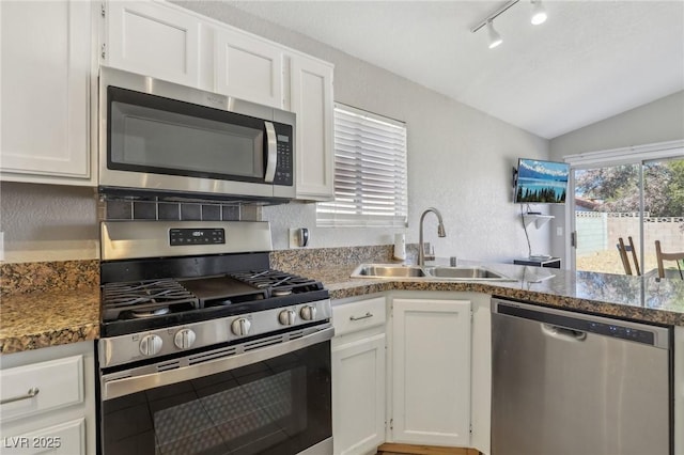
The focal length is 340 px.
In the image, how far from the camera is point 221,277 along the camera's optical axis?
1.64 metres

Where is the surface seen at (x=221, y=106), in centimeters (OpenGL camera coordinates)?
(-52, 53, -147)

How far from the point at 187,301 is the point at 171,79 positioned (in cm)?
95

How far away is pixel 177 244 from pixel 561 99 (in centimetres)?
399

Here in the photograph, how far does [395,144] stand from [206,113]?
1689mm

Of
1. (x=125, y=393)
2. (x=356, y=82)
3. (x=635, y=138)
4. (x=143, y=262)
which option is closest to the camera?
(x=125, y=393)

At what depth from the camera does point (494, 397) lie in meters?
1.59

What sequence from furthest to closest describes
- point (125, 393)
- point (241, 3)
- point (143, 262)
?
1. point (241, 3)
2. point (143, 262)
3. point (125, 393)

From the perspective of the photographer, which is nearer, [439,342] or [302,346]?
[302,346]

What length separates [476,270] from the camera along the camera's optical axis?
7.07 feet

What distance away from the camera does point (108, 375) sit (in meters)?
0.94

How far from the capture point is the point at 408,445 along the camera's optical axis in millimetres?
1770

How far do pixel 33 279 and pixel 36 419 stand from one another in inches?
27.7

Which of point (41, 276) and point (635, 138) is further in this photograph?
point (635, 138)

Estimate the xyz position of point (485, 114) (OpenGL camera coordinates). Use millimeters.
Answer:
(1562, 1226, -3684)

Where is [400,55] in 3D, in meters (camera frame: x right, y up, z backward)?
(0.43, 1.27, -2.49)

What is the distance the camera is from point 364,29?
219 cm

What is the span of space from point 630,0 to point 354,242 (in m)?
2.45

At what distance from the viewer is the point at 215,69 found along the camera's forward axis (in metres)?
1.53

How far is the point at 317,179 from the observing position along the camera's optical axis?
6.24ft

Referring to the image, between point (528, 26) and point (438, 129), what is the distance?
1.00m

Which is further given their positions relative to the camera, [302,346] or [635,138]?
[635,138]

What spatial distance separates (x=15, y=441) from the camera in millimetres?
854
